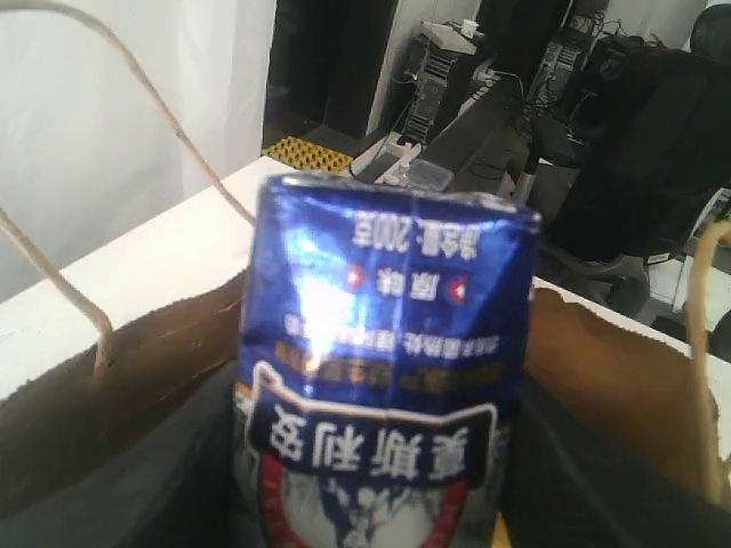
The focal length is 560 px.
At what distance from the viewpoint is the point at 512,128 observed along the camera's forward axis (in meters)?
3.41

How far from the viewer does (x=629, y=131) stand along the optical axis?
1.44 metres

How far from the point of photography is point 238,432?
0.285 ft

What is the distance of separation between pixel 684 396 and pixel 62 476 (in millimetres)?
229

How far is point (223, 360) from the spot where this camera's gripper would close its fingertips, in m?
0.13

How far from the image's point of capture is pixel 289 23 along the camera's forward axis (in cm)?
246.3

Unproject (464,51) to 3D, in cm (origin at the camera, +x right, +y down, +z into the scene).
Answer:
(44.6, -87.8, 251.7)

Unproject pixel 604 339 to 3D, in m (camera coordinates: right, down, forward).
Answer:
(0.100, 0.038, 0.236)

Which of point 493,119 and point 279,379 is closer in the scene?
point 279,379

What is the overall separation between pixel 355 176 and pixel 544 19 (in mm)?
2315

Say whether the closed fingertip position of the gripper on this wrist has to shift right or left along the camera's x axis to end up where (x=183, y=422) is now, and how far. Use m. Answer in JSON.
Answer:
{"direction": "left", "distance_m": 0.027}

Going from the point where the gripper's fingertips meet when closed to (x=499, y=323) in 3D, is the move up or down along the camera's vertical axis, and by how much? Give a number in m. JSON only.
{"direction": "up", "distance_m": 0.021}

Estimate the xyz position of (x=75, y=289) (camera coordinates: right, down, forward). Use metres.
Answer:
(-0.275, 0.038, 0.542)

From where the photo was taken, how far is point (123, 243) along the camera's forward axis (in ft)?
2.00

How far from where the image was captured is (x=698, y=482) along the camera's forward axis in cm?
19.1

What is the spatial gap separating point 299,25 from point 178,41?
191.0cm

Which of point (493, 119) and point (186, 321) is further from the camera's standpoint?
point (493, 119)

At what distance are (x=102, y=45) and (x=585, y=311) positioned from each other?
1.837 ft

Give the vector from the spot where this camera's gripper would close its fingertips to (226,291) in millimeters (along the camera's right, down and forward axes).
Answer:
(-50, -17, 77)

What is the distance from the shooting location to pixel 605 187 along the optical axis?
5.036 ft

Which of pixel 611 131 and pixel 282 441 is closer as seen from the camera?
pixel 282 441

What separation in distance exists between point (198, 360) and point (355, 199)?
160 millimetres

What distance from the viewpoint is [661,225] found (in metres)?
1.57

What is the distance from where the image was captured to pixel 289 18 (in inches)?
96.58

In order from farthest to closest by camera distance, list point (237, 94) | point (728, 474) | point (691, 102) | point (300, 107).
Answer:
point (300, 107) → point (691, 102) → point (237, 94) → point (728, 474)

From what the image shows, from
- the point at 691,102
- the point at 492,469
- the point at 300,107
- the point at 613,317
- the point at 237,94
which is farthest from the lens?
the point at 300,107
